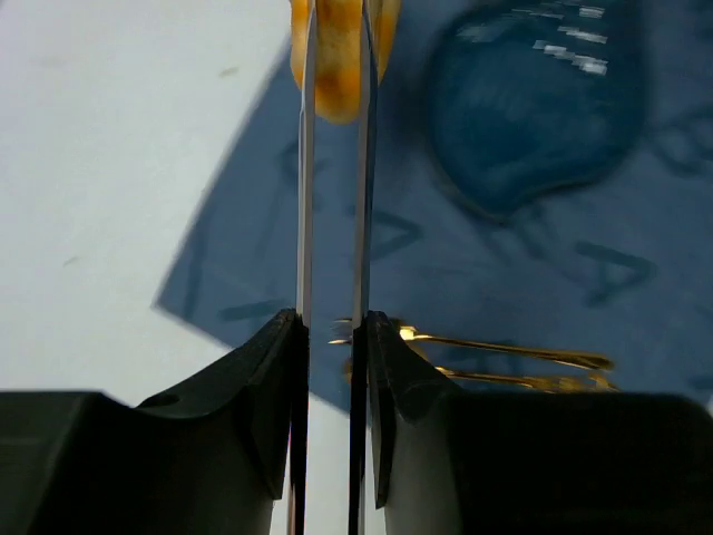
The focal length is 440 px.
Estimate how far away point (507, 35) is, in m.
0.32
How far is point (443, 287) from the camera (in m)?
0.34
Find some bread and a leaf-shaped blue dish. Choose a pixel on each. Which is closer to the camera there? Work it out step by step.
Bread: pixel (345, 106), depth ≈ 19.6 cm
Leaf-shaped blue dish: pixel (536, 86), depth ≈ 32.3 cm
Compare the depths: 19.6 < 32.3
Closer to the camera: bread
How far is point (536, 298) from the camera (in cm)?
33.4
